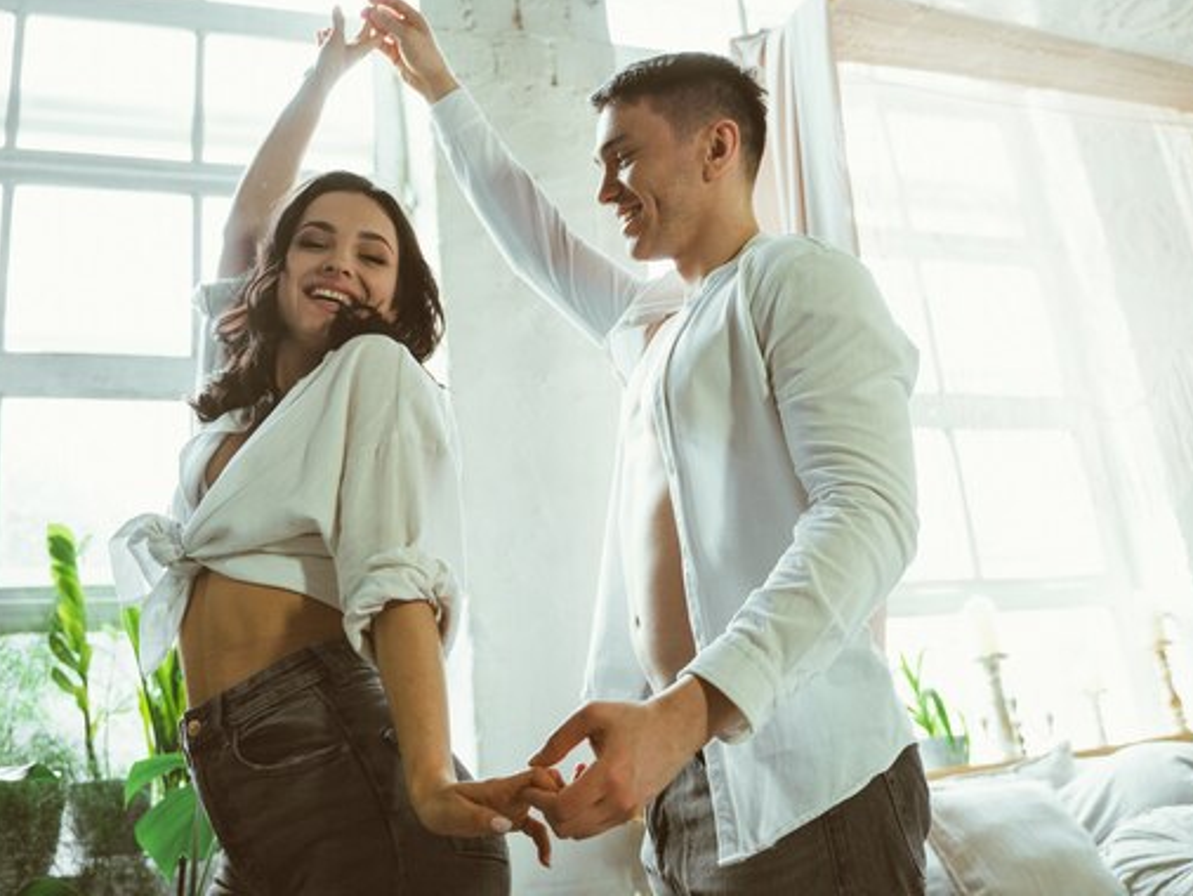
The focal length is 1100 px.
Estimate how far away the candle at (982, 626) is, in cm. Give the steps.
Opposite edges: (975, 596), (990, 656)
True size ≈ 18.8 cm
Size in pixels = √((990 - 975)² + (656 - 596)²) = 62 px
Depth = focal length × true size / size in pixels = 1100 × 18.8 / 62 = 333.5 cm
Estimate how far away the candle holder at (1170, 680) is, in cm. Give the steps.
Opposite edges: (1160, 638), (1182, 734)
True size ≈ 31.4 cm
Size in pixels = √((1182 - 1160)² + (734 - 638)²) = 98 px
Depth = focal length × true size / size in pixels = 1100 × 31.4 / 98 = 352.4 cm
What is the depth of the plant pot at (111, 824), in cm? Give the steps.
Opposite edges: (67, 806), (146, 806)
True size ≈ 16.6 cm
Size in pixels = 146 - 67 = 79 px
Depth = focal length × true size / size in pixels = 1100 × 16.6 / 79 = 231.1 cm
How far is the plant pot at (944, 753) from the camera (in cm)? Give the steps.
Opposite edges: (920, 753), (969, 753)
True size ≈ 13.6 cm
Size in pixels = 969 - 920 = 49 px
Depth = focal length × true size / size in pixels = 1100 × 13.6 / 49 = 305.3 cm
